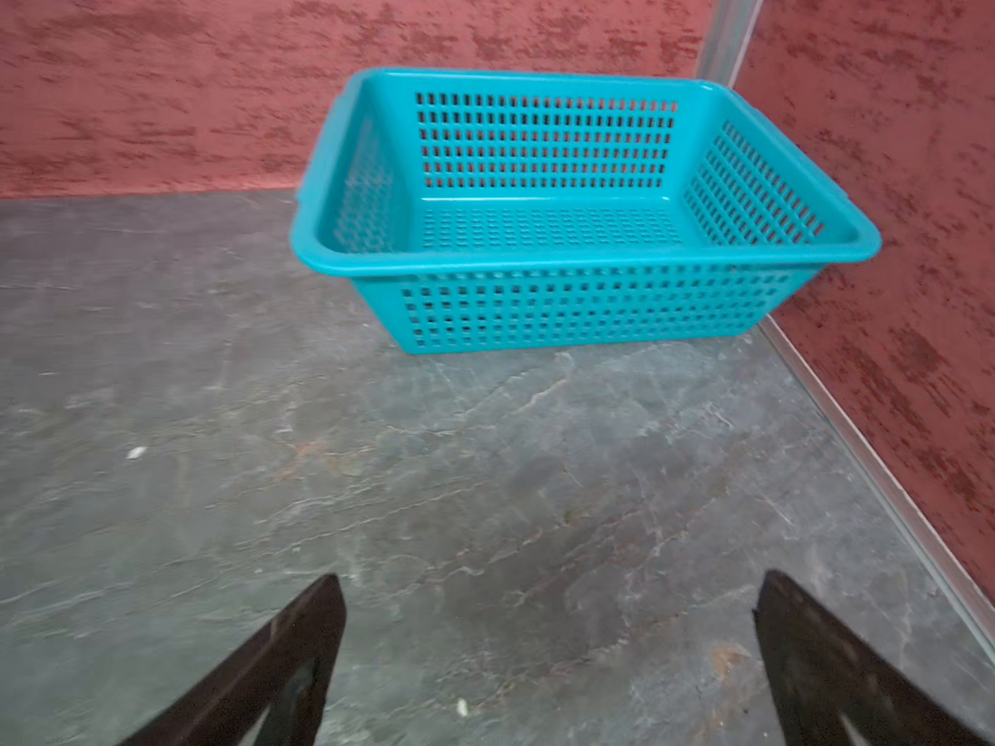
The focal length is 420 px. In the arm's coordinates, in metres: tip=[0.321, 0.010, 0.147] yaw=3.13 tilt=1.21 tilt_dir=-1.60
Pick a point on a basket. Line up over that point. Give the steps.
Basket: at (523, 211)
Going straight down, the gripper lands at: (523, 689)
Gap right in the picture ≈ -0.009 m
Gap up in the picture ≈ 0.370 m
Picture right, in the arm's axes = (cos(yaw), sin(yaw)) = (cos(3.13), sin(3.13)) = (-1.000, 0.012)
Picture up, in the arm's axes = (-sin(yaw), cos(yaw)) = (-0.012, -1.000)
Move = gap right × picture right + gap up × picture up = -0.009 × (-1.000, 0.012) + 0.370 × (-0.012, -1.000) = (0.005, -0.370) m
New position = tip + move = (0.321, 0.010) + (0.005, -0.370) = (0.326, -0.360) m
Distance to move = √(0.005² + (-0.370)²) = 0.370 m
Lined up to begin with (within 0.02 m)? 0.370 ≥ 0.02, so no
